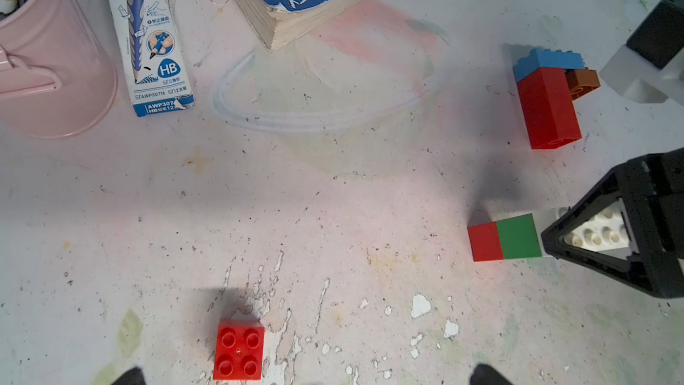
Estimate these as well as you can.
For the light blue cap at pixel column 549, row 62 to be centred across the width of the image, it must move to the left.
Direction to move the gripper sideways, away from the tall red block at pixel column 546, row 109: left.
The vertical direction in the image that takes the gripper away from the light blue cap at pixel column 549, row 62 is down.
